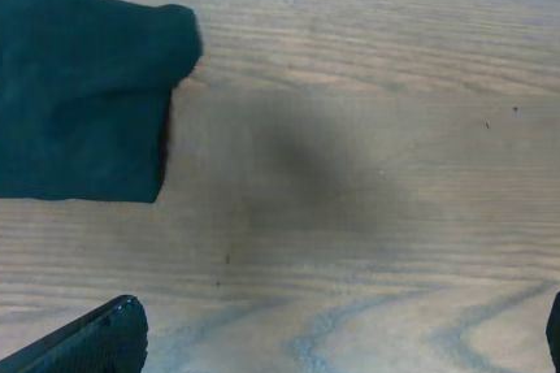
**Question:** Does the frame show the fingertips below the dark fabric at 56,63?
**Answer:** Yes.

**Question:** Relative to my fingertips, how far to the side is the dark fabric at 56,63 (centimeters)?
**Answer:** 20.5 cm to the left.

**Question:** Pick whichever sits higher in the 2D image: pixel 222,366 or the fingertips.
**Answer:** In the 2D image, the fingertips appear higher than pixel 222,366.

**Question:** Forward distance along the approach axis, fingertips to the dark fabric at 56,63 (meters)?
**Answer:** 0.235 m from the fingertips.

